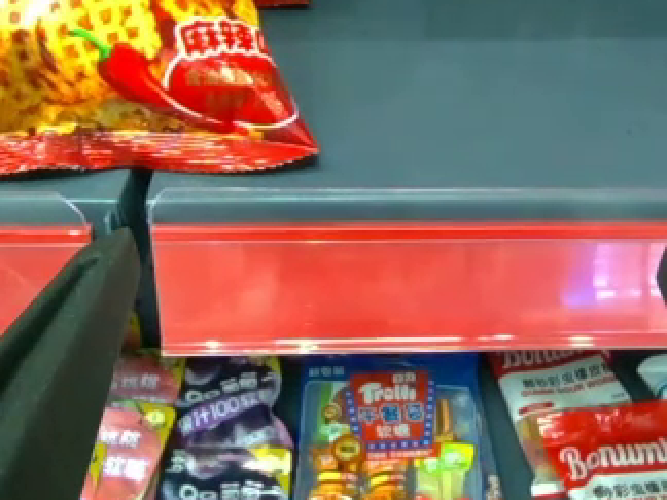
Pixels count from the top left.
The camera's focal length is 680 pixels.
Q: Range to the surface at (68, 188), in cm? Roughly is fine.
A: roughly 25cm
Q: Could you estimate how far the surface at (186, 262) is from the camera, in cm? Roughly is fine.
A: roughly 25cm
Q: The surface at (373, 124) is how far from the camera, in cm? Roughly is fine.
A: roughly 27cm
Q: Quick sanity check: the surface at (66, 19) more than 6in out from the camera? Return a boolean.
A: true
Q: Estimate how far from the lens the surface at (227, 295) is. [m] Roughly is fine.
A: roughly 0.26m
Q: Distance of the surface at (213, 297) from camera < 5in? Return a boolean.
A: false
